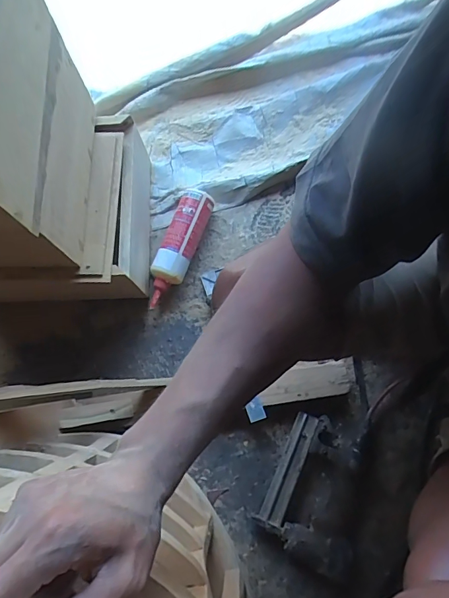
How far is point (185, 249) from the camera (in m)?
0.796
